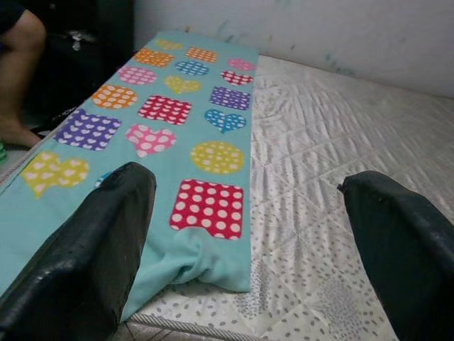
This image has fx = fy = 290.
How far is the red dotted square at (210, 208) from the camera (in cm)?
58.4
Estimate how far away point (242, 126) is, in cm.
87.3
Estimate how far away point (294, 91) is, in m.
1.172
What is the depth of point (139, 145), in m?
0.704
